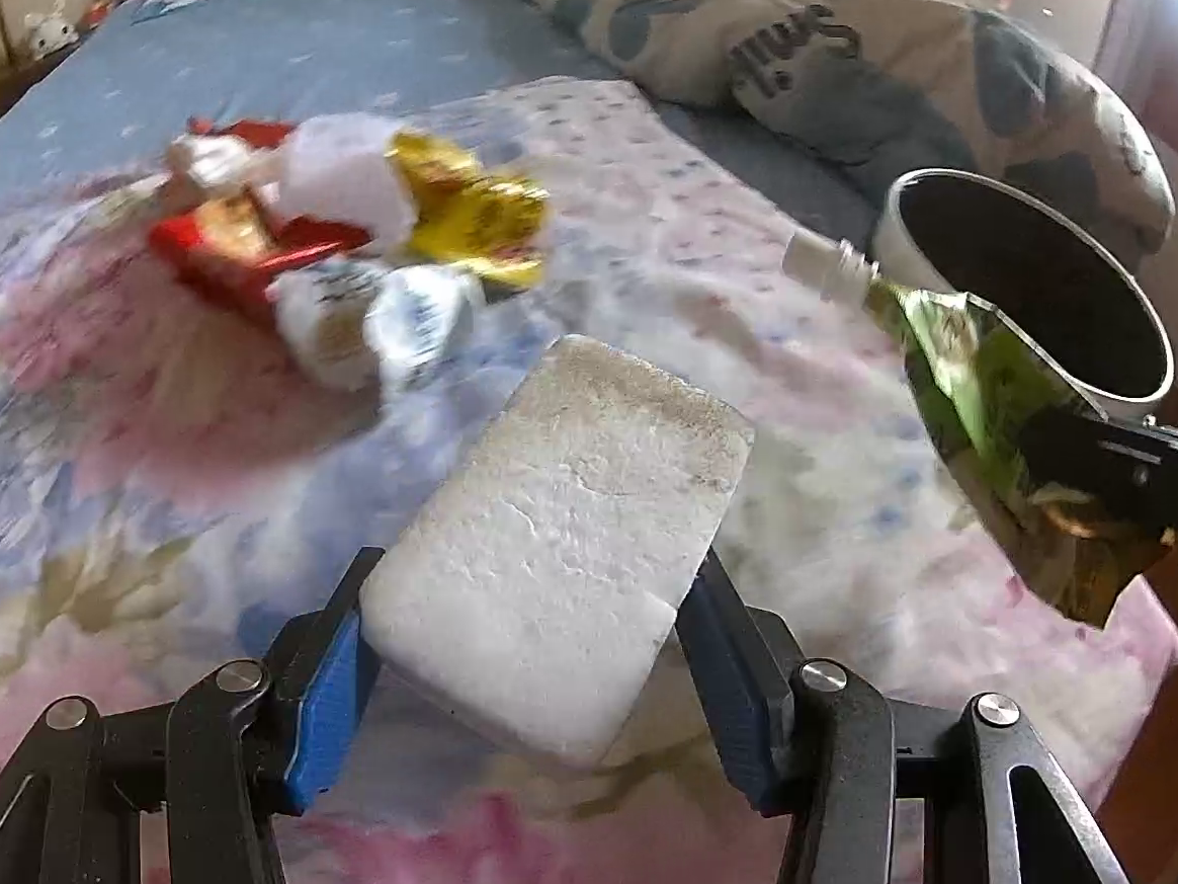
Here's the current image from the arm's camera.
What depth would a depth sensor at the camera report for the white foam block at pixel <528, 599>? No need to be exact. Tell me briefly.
I'd estimate 4 inches.

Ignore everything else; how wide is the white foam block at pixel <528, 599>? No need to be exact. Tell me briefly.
I'd put it at 2 inches.

